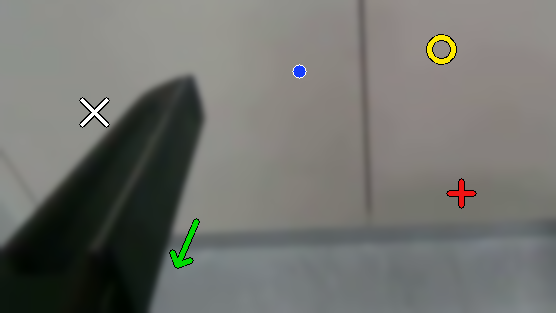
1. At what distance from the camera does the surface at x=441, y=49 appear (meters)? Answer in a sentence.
Relative to the camera, the surface at x=441, y=49 sits at a depth of 0.558 meters.
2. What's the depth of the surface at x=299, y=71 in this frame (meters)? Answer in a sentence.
In camera coordinates, the surface at x=299, y=71 has a depth of 0.591 meters.
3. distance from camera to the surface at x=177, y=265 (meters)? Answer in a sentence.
The depth at the surface at x=177, y=265 is 0.943 meters.
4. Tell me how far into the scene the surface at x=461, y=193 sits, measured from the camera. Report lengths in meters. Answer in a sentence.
From the viewpoint of this photo, the surface at x=461, y=193 is 0.738 meters away.
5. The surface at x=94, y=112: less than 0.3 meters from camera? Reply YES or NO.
NO
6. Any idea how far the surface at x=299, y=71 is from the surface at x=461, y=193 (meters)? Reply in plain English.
Straight-line distance, the surface at x=299, y=71 to the surface at x=461, y=193: 0.293 meters.
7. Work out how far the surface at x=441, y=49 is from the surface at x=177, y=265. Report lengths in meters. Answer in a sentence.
In the real scene, the surface at x=441, y=49 and the surface at x=177, y=265 are separated by 0.564 meters, point to point.
